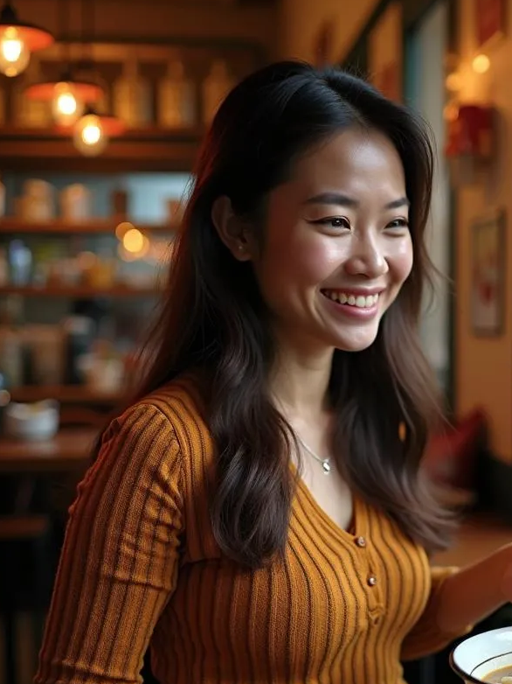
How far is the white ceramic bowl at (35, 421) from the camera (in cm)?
428.5
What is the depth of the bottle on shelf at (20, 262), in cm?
685.9
